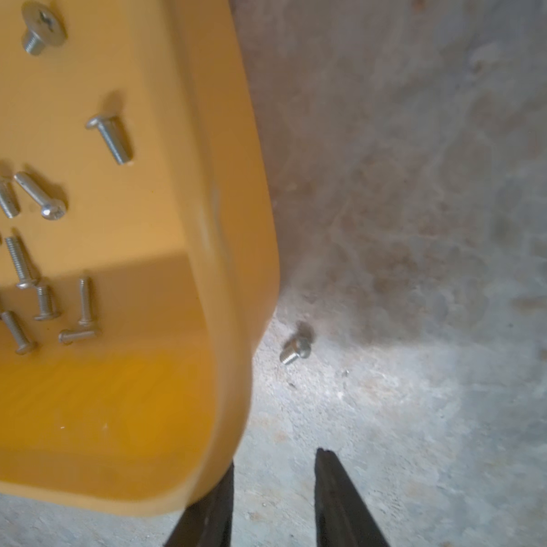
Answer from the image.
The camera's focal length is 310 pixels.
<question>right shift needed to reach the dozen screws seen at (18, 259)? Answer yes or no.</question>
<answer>no</answer>
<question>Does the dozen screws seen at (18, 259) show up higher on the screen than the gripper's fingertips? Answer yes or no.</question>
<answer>yes</answer>
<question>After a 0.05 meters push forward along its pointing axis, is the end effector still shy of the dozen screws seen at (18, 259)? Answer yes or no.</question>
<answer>yes</answer>
